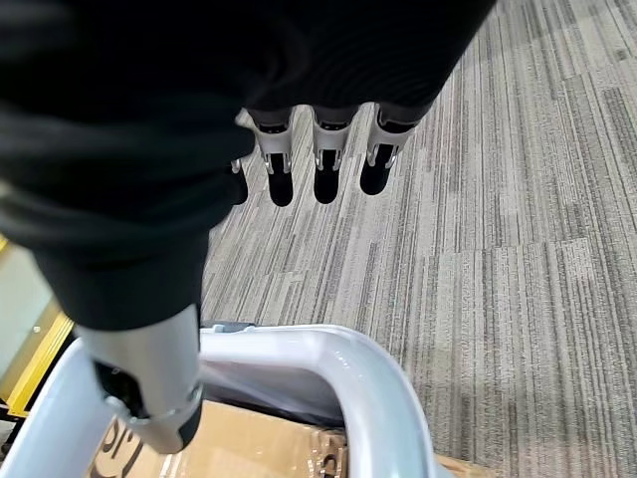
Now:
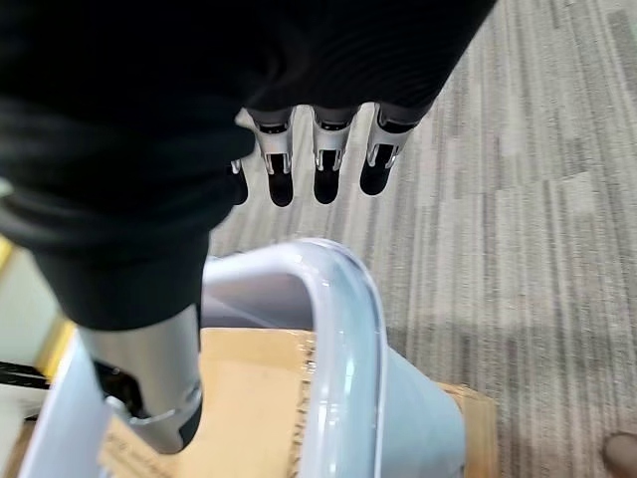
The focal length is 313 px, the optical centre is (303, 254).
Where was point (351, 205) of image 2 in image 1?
[350, 248]
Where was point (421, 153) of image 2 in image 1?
[421, 205]
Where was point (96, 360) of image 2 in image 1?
on the gripper
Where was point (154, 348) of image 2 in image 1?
on the gripper
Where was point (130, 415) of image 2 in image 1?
on the gripper
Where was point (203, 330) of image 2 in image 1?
hidden
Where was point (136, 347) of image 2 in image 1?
on the gripper
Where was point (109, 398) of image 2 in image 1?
on the gripper
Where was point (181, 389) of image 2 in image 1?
on the gripper
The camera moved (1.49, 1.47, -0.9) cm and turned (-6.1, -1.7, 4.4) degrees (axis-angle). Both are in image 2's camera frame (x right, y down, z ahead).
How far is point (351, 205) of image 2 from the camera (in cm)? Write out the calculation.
In image 1: (350, 248)
Lens distortion: small
With the camera's turn undone = (350, 248) rotated by (6.1, 1.7, -4.4) degrees = (358, 210)
Shift in x = 358 - 351 = 7 px, too small to triangulate
Depth ~ 74.5 cm
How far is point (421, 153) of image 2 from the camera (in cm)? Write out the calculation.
In image 1: (421, 205)
Lens distortion: small
With the camera's turn undone = (421, 205) rotated by (6.1, 1.7, -4.4) degrees = (429, 160)
Shift in x = 429 - 421 = 8 px, too small to triangulate
Depth ~ 68.0 cm
